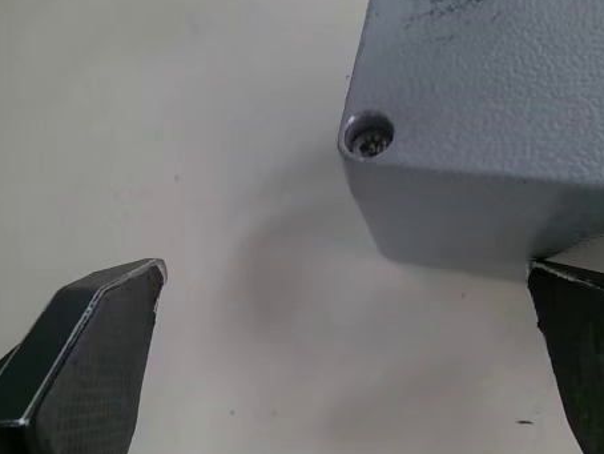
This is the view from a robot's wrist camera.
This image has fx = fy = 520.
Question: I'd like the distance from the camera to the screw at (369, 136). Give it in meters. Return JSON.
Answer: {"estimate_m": 0.086}

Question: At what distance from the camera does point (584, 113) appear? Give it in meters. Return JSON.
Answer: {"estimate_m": 0.073}

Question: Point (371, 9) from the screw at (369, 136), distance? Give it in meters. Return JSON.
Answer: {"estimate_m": 0.024}

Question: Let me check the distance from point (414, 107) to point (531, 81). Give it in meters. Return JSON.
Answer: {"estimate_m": 0.018}

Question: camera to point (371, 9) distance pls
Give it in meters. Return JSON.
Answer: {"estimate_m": 0.092}

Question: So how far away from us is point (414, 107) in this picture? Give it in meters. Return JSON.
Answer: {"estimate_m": 0.083}

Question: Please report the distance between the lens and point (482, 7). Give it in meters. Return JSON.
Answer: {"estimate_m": 0.086}

